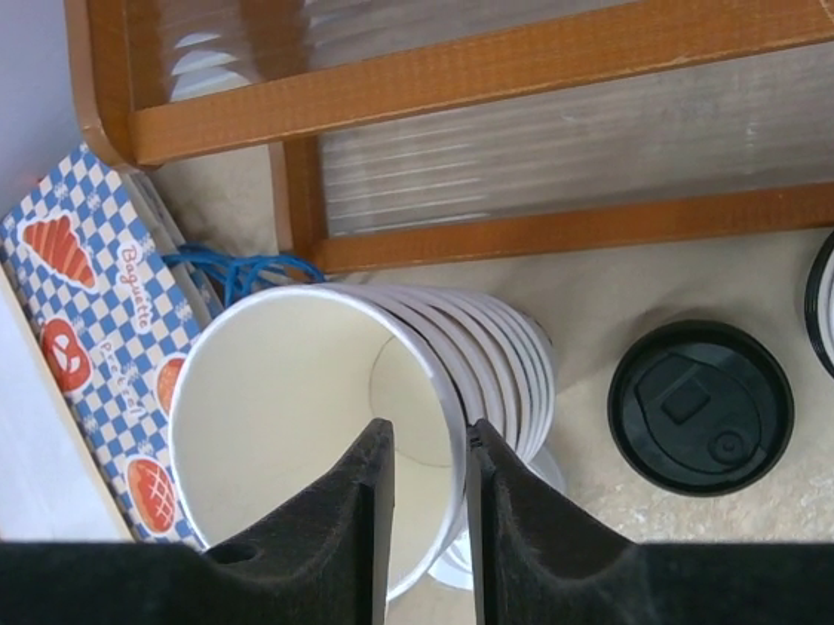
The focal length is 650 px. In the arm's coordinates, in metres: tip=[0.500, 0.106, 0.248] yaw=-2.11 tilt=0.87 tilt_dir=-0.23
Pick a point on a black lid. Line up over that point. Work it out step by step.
Black lid: pixel (701, 408)
Going straight down, the gripper lands at: (502, 397)
Gap right in the image ≈ 0.067 m
Gap up in the image ≈ -0.020 m
Image right, in the arm's axes = (cos(yaw), sin(yaw)) = (cos(-2.11), sin(-2.11)) = (-0.513, -0.858)
Image up, in the arm's axes = (-sin(yaw), cos(yaw)) = (0.858, -0.513)
Move = gap right × image right + gap up × image up = 0.067 × (-0.513, -0.858) + (-0.020) × (0.858, -0.513) = (-0.052, -0.047) m
Goal = tip + move = (0.500, 0.106) + (-0.052, -0.047) = (0.448, 0.059) m
Length of the move = √((-0.052)² + (-0.047)²) = 0.070 m
Lined up before the move (within 0.02 m)? 0.070 ≥ 0.02, so no
